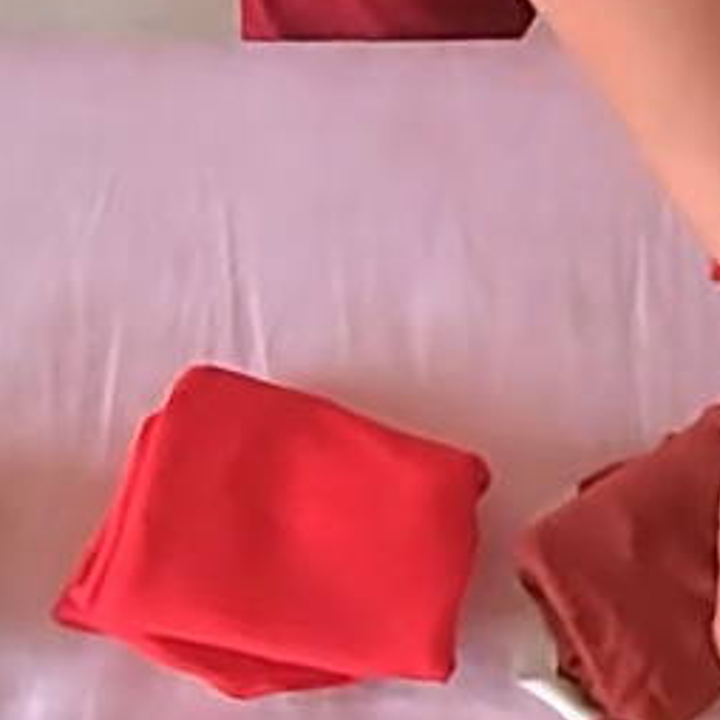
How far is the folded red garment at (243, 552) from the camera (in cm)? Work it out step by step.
Endpoints: (95, 532), (455, 664)
True size ≈ 10.4 cm
Size in the image = √((455 - 95)² + (664 - 532)²) = 383 px
Focal length ≈ 1590 px
Depth = focal length × true size / size in the image = 1590 × 10.4 / 383 = 43.2 cm
